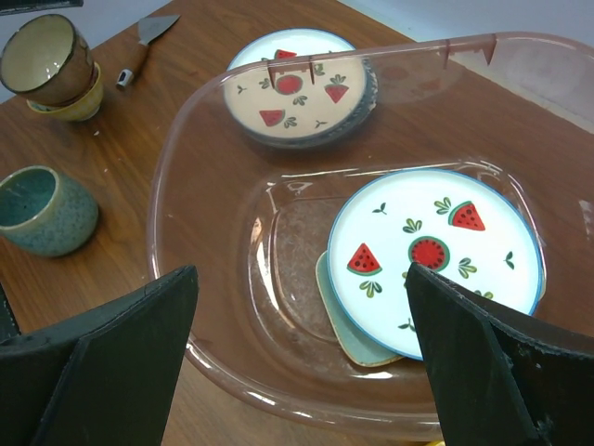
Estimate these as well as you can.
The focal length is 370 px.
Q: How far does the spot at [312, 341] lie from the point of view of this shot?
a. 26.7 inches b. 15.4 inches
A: b.
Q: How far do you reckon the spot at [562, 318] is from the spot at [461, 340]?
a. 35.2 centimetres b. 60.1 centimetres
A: a.
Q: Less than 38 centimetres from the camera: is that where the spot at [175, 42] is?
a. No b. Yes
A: a.
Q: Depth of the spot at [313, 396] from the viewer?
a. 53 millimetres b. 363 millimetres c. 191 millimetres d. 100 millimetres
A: b.
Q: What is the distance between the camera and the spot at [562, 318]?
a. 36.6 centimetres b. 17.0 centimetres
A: a.
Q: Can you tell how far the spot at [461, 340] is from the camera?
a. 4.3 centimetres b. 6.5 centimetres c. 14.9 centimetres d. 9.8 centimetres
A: d.
